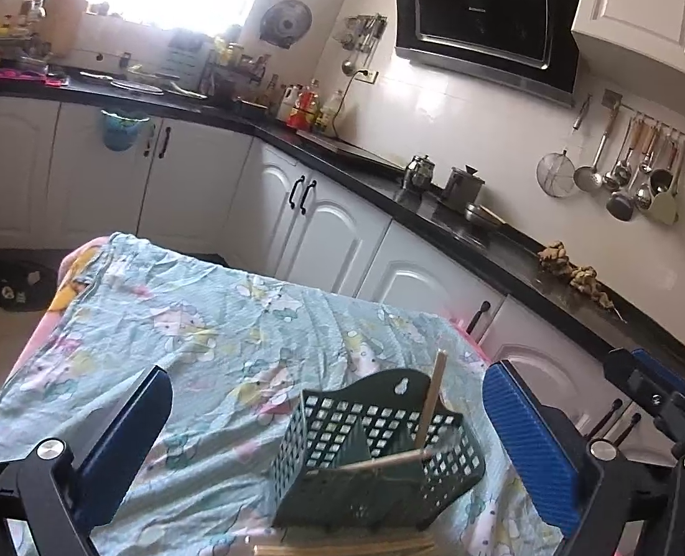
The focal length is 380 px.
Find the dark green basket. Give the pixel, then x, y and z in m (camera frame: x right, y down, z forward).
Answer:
[372, 468], at (0.025, 0.149, 0.274)

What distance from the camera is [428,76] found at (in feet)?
5.169

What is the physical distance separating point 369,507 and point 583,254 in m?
1.209

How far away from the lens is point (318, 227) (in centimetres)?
128.0

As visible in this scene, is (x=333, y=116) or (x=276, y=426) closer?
(x=276, y=426)

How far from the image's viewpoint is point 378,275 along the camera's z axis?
1.100m

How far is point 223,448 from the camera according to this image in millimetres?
356

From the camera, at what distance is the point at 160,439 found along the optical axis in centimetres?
32.7

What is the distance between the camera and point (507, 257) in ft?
3.153

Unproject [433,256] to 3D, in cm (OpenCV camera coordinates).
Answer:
(23.4, -5.4, 96.4)

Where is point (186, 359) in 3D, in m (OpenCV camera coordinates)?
(-0.194, 0.103, 0.445)

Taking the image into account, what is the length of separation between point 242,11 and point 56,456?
7.277ft

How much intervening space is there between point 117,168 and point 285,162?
25.75 inches

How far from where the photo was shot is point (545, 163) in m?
1.207

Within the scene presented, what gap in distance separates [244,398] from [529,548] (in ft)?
1.355

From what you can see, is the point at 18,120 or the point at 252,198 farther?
the point at 252,198

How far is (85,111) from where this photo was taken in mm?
1020

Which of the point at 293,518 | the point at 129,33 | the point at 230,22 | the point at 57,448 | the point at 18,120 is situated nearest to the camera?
the point at 57,448

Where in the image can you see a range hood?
[484, 14]
